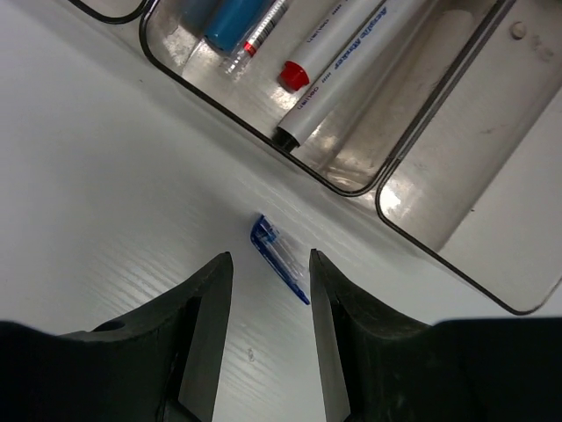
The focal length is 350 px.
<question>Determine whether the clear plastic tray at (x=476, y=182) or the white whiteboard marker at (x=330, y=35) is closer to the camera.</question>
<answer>The white whiteboard marker.</answer>
